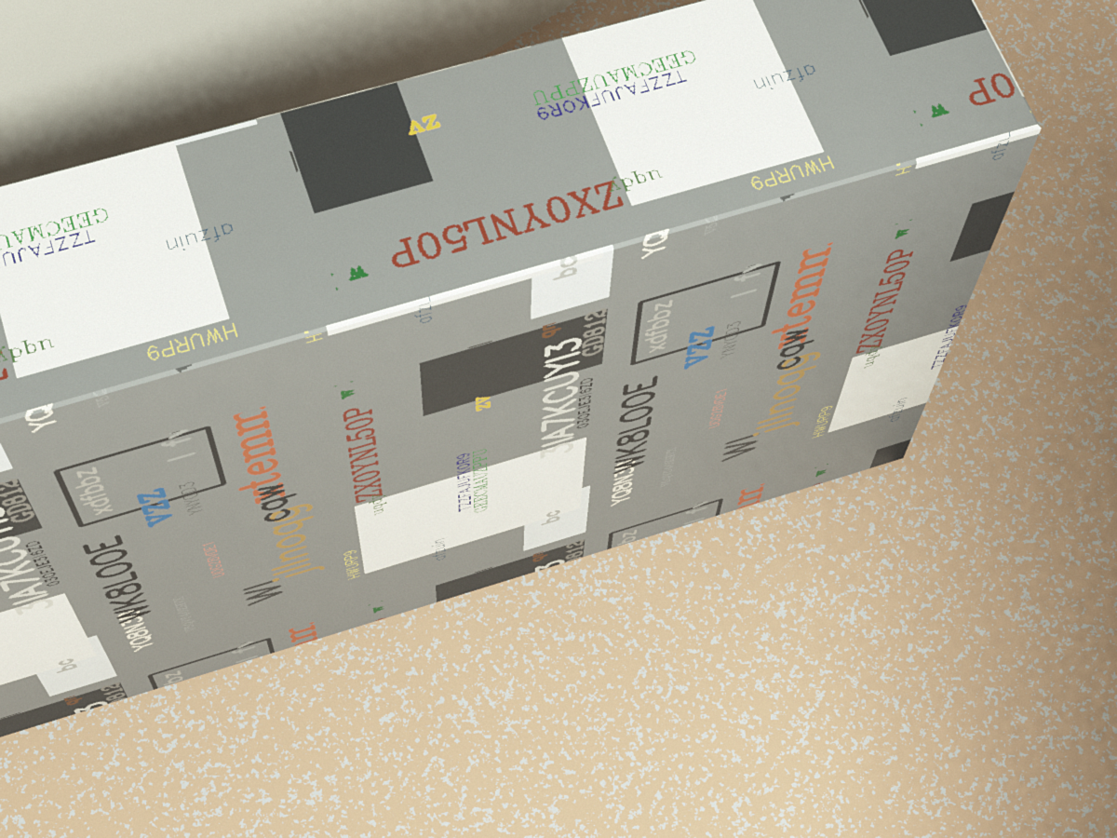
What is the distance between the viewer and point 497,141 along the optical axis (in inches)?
17.93

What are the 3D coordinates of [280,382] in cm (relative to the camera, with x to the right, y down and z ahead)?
(-6.0, -0.8, 44.7)

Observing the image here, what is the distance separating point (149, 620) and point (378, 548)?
0.062 metres

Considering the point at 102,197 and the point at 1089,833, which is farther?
the point at 1089,833

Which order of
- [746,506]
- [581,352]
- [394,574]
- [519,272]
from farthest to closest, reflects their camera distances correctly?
[746,506], [394,574], [581,352], [519,272]

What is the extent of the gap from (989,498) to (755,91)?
198 millimetres

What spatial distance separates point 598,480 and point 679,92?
0.130m

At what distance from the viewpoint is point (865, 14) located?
0.473 metres

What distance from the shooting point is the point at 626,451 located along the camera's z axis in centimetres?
54.4

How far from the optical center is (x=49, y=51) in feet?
1.769

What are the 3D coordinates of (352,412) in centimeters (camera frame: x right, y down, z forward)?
(-4.7, -0.2, 47.1)

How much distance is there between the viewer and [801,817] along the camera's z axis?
0.570 meters

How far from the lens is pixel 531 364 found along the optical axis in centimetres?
48.0

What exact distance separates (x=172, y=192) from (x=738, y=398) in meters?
0.164

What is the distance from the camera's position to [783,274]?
1.584ft

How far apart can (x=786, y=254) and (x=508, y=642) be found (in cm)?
16.7

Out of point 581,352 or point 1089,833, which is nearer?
point 581,352

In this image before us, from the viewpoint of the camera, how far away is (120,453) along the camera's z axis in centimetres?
45.2

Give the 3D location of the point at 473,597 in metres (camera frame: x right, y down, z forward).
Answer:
(-0.024, 0.051, 0.596)

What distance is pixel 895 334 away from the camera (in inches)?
21.09

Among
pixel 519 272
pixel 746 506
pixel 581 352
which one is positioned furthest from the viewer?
pixel 746 506

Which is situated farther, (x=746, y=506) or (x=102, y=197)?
(x=746, y=506)

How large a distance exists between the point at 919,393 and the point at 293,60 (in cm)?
20.7
